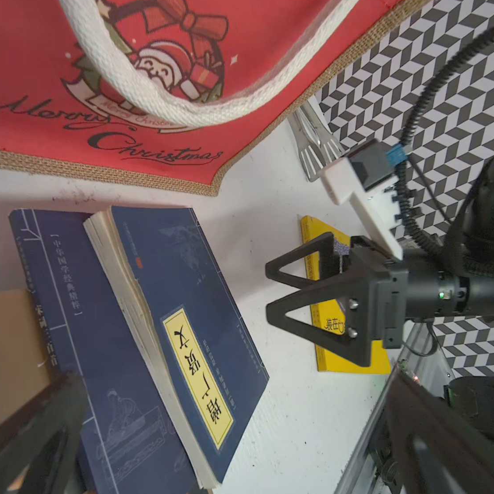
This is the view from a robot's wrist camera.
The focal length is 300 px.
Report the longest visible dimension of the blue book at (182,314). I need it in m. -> 0.190 metres
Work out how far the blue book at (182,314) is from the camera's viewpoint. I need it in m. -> 0.237 metres
